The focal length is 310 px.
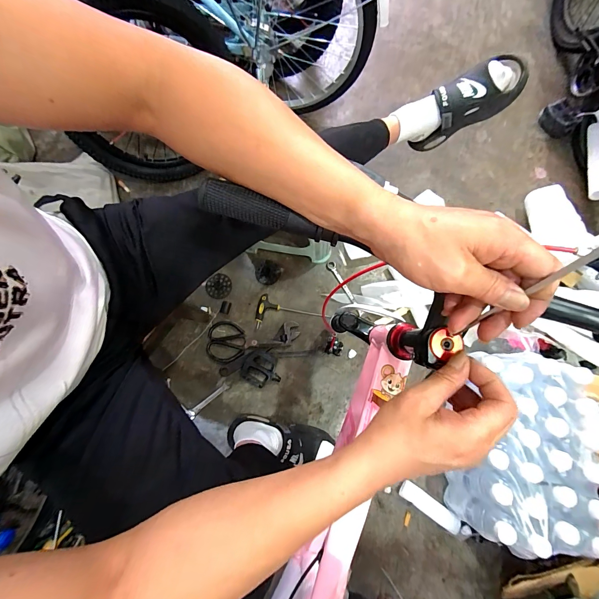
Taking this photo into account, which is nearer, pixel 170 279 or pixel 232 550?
pixel 232 550

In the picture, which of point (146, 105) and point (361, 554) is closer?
point (146, 105)

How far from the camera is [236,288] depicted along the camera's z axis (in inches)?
35.94

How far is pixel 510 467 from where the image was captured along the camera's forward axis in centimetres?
62.3

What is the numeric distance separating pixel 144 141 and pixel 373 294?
0.90 metres

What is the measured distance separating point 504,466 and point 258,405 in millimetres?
563

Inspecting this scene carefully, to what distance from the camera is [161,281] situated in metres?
0.56

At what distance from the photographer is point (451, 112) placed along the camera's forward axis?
2.281ft

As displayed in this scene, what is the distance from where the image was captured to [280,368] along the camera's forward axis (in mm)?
861

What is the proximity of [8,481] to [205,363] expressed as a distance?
1.811ft

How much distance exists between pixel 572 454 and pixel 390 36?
4.790 ft

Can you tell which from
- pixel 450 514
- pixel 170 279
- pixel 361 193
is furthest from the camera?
pixel 450 514

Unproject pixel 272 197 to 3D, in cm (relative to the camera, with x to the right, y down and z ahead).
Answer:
(-2.4, -9.2, 27.9)

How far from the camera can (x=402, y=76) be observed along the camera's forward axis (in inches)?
42.40

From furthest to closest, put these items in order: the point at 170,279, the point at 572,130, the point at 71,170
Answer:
1. the point at 572,130
2. the point at 71,170
3. the point at 170,279

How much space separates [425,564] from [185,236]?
94.2cm

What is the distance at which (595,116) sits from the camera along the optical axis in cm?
100.5

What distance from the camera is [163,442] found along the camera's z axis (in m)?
0.39

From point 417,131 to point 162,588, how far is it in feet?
2.92

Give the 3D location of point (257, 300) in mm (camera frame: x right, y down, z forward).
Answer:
(-123, 4, 904)

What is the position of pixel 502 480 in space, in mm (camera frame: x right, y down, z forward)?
(398, 353, 605)

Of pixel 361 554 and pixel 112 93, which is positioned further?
pixel 361 554

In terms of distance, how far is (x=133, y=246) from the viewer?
0.53m
